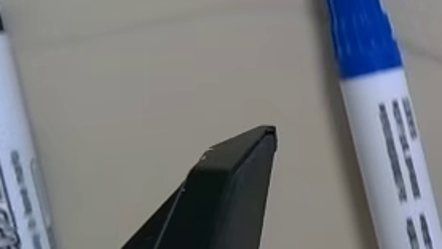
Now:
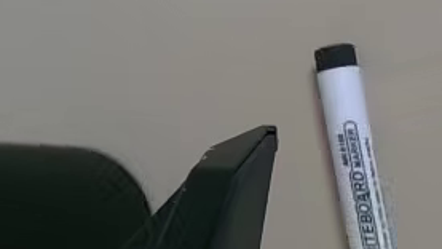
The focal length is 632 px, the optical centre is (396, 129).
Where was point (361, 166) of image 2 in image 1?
[3, 200]
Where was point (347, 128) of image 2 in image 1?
out of view
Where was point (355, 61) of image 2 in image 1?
out of view
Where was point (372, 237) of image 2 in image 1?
out of view
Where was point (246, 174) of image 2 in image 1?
on the gripper
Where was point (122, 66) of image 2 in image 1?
out of view
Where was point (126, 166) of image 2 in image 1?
out of view
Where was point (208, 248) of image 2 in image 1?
on the gripper
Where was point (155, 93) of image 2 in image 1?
out of view
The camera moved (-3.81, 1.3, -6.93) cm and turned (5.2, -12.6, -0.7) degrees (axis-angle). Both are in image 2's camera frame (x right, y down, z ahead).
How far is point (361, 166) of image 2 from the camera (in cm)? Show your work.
Match in image 1: (3, 200)
Lens distortion: too large to triangulate
Depth ≈ 20.6 cm
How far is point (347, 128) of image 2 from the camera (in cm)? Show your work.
Match in image 1: out of view, so can't triangulate
Depth ≈ 20.6 cm
